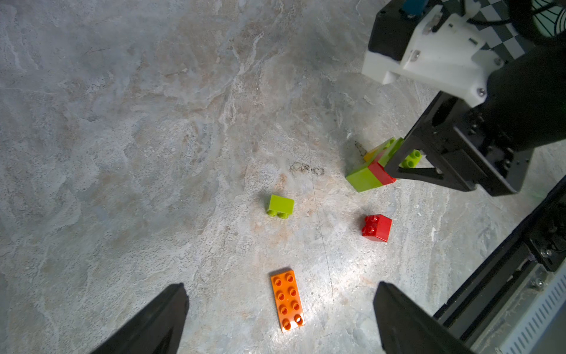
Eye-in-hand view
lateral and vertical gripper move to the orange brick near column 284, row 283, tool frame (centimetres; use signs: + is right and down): +0.6, +14.2
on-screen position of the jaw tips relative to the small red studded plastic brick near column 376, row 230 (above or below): below
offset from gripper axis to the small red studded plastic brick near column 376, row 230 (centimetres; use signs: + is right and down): +13.5, +9.6
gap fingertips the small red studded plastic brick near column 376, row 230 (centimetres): 22.7
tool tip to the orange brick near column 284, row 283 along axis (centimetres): 11.3
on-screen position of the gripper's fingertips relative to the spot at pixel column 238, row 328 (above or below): above
